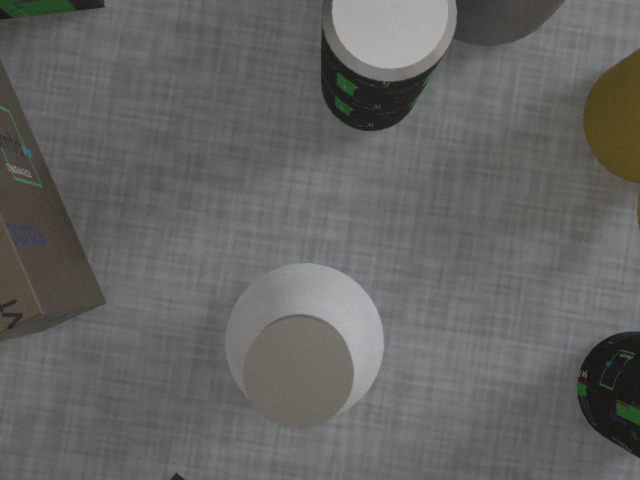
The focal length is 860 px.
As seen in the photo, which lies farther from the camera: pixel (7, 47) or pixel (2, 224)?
pixel (7, 47)
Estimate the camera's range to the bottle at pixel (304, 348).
23.3 centimeters
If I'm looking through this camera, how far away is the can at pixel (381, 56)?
33.3 centimeters
